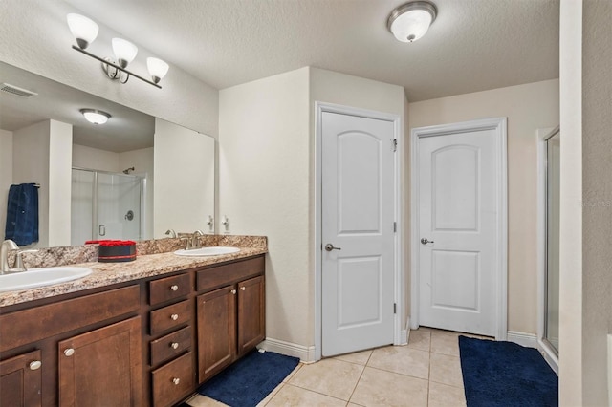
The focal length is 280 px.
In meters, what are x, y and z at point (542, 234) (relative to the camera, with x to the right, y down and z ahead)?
(2.02, 0.26, 2.40)

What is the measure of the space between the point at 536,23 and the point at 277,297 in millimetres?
2587

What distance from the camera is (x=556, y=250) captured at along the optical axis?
222 centimetres

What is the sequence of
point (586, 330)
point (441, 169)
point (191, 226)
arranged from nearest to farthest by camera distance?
point (586, 330), point (191, 226), point (441, 169)

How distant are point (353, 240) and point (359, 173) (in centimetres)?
57

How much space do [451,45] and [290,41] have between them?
112cm

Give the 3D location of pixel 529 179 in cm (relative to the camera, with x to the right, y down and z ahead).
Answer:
(199, -22, 252)

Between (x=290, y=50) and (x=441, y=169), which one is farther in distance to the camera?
(x=441, y=169)

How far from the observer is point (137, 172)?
6.67ft

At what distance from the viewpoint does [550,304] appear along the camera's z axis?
7.55 feet

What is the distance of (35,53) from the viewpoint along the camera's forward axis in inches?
58.0

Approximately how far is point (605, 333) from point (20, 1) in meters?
2.97

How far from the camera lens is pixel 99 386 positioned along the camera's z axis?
4.08 feet

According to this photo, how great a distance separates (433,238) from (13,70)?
3289mm

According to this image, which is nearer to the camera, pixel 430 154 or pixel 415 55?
pixel 415 55

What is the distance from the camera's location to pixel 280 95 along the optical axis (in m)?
2.37

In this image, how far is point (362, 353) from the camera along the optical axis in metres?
2.34

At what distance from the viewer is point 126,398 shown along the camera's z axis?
1347 mm

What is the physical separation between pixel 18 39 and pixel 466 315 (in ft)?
12.4

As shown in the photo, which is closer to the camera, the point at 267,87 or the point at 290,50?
the point at 290,50

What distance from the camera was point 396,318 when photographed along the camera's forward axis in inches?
97.7

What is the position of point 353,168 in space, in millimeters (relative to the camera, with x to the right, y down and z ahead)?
(403, -297, 2400)

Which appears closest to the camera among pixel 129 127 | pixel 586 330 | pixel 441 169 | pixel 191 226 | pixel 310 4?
pixel 586 330
